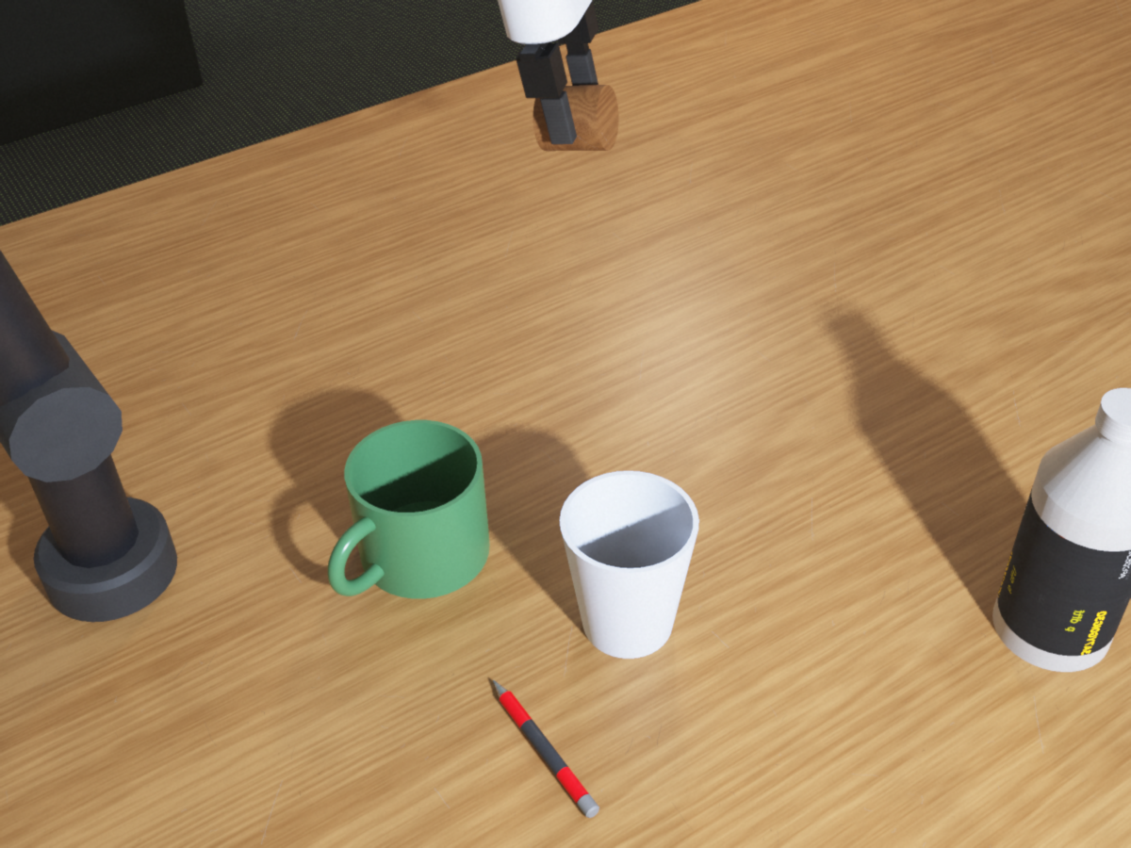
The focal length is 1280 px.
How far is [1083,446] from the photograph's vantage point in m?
0.674

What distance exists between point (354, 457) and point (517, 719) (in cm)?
19.1

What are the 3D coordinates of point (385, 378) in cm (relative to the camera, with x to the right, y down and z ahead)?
(-13.4, -3.4, 95.9)

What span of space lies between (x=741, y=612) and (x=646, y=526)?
8.3cm

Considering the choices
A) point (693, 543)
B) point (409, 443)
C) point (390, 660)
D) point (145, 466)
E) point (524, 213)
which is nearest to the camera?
point (693, 543)

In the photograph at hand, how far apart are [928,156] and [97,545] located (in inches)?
31.35

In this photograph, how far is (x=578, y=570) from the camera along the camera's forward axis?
71.8cm

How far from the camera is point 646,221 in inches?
43.44

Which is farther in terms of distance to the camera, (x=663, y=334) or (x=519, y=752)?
(x=663, y=334)

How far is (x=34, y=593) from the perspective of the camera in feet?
2.667

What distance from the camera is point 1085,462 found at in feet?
2.201

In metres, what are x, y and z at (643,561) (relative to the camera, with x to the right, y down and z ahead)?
(0.048, 0.084, 0.785)

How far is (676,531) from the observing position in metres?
0.753

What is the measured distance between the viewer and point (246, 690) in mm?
754

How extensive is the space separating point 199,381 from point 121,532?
208 millimetres

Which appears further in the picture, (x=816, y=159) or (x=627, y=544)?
(x=816, y=159)

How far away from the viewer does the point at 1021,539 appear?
2.381 ft
